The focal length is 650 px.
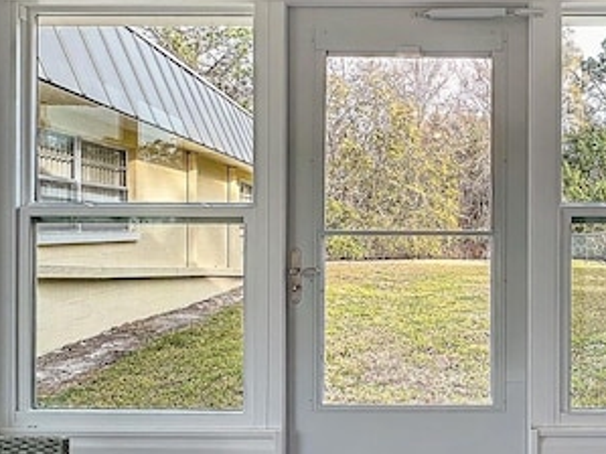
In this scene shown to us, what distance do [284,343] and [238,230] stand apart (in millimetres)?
492

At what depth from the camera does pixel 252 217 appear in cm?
267

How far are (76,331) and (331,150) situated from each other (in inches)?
49.3

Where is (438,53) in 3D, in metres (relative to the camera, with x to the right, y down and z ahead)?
(0.56, -0.71, 2.59)

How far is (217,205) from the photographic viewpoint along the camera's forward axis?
2.70 m

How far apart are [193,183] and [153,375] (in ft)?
2.59

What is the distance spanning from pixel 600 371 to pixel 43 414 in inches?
86.5

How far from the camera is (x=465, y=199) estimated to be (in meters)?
2.58

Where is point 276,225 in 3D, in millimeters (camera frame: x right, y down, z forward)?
(-90, -5, 2626)

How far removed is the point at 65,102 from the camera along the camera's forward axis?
2.82 m

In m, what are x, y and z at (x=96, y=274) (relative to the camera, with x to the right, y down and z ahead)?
(-0.80, 0.19, 2.79)

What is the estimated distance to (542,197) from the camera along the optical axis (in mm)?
2450

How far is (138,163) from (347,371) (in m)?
1.19

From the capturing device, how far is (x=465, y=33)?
2.56m

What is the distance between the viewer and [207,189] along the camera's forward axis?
2732 millimetres

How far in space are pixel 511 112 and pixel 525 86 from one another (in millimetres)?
118

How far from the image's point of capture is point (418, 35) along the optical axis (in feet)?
8.51

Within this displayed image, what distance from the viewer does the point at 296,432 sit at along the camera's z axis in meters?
2.67
